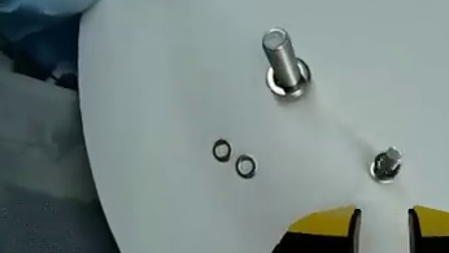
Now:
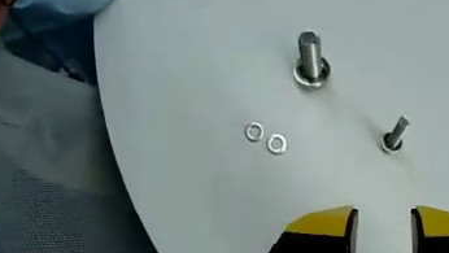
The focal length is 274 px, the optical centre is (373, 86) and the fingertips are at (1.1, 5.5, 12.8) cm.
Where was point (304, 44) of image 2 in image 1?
[270, 47]
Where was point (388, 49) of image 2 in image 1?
[386, 49]
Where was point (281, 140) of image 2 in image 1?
[252, 161]
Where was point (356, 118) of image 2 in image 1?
[342, 135]
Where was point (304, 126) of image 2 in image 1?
[278, 144]
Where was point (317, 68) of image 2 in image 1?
[293, 74]
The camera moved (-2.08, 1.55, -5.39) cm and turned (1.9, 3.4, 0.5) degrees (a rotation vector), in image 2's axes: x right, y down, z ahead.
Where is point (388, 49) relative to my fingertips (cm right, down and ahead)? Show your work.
Match in image 1: (386, 49)
Lens distortion: small
Corrected for the turn = (386, 49) rotated by (-1.9, -3.4, -0.5) degrees = (369, 58)
Disparity in x = 369 - 388 = -19 px
Pixels from centre = 369 - 373 = -4 px
Depth = (focal length · move right - pixels from centre · move ahead) / disparity = (274 · (-2.08) - (-4) · (-5.39)) / (-19) = (-569.92 - 21.56) / (-19) = -591.48 / (-19) = 31.1 cm
Right of the camera = (x - centre x) · depth / focal length = (388 - 373) · 31.1 / 274 = 1.7 cm
Down from the camera = (y - centre y) · depth / focal length = (49 - 86) · 31.1 / 274 = -4.2 cm
Offset = (right, down, depth) - fingertips = (1.7, -4.2, 31.1) - (1.1, 5.5, 12.8) = (0.6, -9.7, 18.3) cm
Is that point where the fingertips would close? no
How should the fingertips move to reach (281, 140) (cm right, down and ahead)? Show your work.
Match in image 1: (252, 161)
Lens distortion: too large to triangulate
Estimated depth ≈ 24.2 cm
Right of the camera ≈ -8.6 cm
Down from the camera ≈ 5.1 cm
Offset = (right, down, depth) - fingertips = (-8.6, 5.1, 24.2) - (1.1, 5.5, 12.8) = (-9.7, -0.4, 11.4) cm
Is that point where the fingertips would close? no
